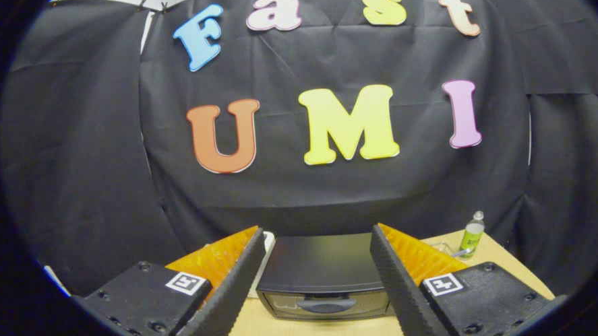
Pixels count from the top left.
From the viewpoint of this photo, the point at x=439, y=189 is 0.75 meters away.
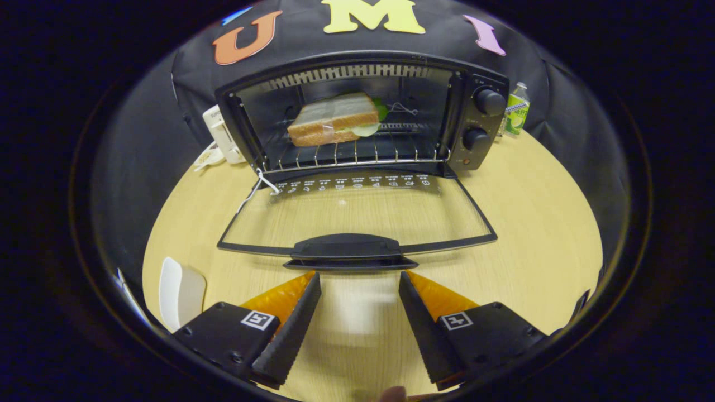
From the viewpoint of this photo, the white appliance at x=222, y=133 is 0.25 meters away.
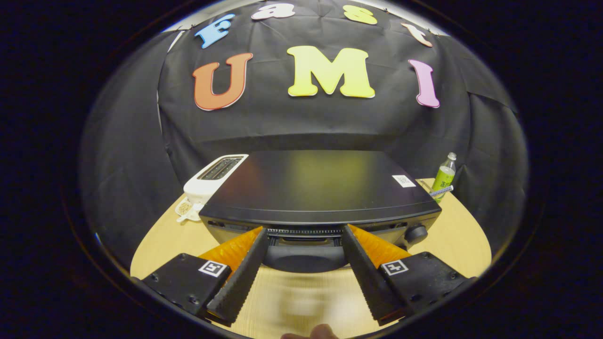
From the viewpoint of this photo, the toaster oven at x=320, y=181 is 0.22 meters away.
